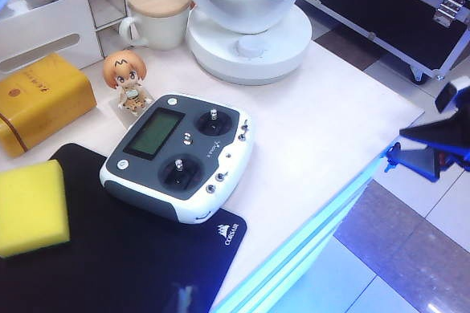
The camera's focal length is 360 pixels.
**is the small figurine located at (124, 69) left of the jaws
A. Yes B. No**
A.

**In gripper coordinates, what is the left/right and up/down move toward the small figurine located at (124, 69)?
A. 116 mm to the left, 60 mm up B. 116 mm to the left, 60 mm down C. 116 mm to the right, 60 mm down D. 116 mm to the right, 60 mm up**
B.

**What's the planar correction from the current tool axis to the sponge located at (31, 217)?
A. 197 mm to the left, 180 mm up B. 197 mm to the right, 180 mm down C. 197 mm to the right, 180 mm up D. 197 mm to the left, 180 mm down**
D.

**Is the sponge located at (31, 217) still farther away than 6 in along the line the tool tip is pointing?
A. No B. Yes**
B.

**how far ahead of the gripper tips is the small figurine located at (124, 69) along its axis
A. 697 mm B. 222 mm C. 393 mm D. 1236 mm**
C.

